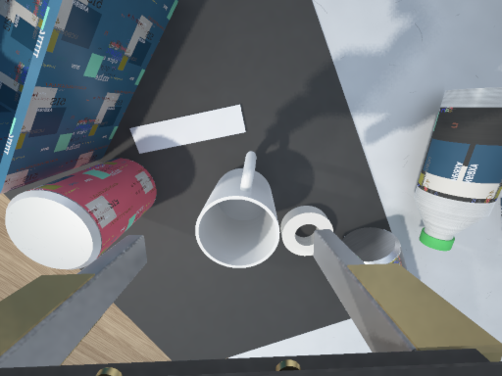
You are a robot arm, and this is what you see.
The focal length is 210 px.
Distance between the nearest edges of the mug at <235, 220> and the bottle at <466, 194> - 16.1cm
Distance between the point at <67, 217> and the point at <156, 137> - 11.9cm
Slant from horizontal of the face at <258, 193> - 89 deg
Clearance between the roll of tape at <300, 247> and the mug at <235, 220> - 2.5cm
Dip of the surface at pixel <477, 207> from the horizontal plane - 4 deg
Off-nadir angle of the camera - 21 deg
